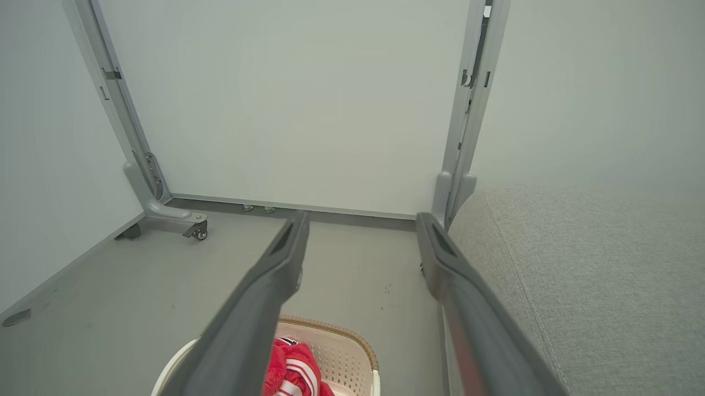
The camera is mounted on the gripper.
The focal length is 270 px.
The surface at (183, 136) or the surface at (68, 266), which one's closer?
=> The surface at (68, 266)
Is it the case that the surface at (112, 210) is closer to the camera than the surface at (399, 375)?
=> No
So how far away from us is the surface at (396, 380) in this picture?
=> Approximately 51.2 centimetres
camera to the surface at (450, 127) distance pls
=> Approximately 70.2 centimetres
